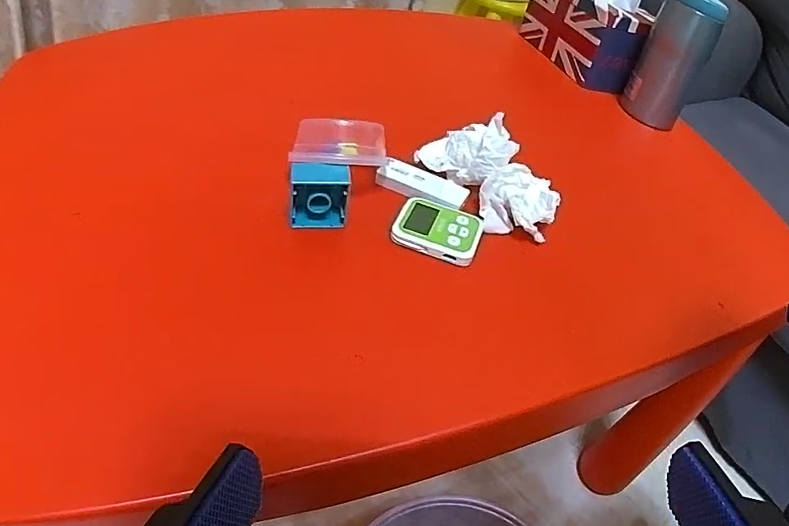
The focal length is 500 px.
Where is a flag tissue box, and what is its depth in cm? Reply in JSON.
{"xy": [593, 41], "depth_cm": 46.8}
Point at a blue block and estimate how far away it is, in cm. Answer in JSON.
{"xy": [320, 188], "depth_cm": 25.1}
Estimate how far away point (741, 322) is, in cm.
30.8
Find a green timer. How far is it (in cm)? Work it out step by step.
Pixel: (434, 229)
Opposite edges: (397, 216), (477, 244)
Size in the image = sqrt((477 - 397)^2 + (244 - 216)^2) = 85 px
Real size: about 4.7 cm
Depth = focal length * real size / size in the image = 500 * 4.7 / 85 = 27.6 cm
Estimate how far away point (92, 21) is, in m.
0.74
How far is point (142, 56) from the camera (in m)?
0.36
